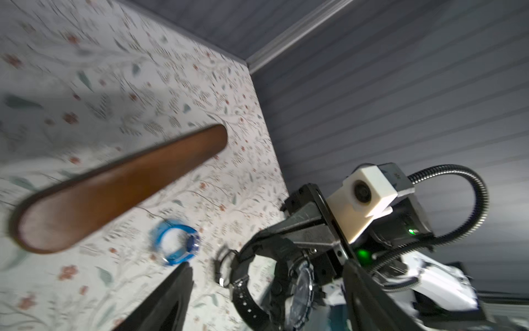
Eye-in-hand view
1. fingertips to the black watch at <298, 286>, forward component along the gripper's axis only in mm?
20 mm
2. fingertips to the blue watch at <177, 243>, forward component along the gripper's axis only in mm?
191 mm
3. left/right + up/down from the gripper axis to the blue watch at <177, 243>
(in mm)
left 166 mm / down 198 mm
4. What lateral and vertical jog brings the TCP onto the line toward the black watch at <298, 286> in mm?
right 24 mm / down 45 mm
